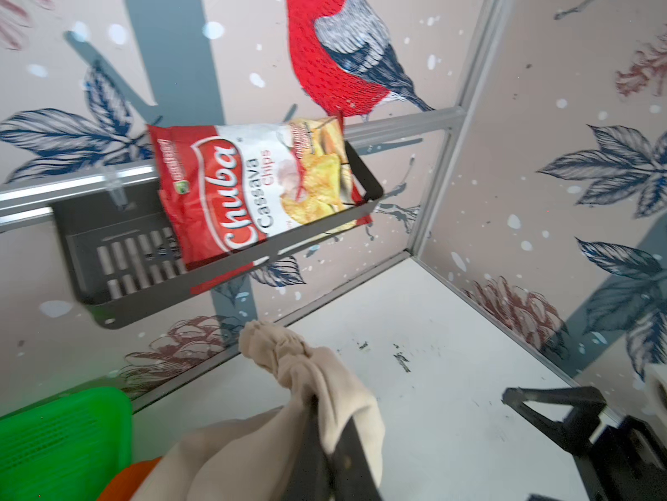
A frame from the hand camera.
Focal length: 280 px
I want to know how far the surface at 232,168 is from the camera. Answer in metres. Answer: Roughly 0.331 m.
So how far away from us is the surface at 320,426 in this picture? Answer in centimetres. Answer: 7.8 cm from the camera.
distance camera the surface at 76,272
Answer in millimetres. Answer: It's roughly 259 mm from the lens.
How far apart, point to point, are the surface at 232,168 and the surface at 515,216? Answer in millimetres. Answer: About 672 mm, straight-line.
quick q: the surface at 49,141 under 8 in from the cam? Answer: no
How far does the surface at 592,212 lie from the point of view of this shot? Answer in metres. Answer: Estimated at 0.578 m.
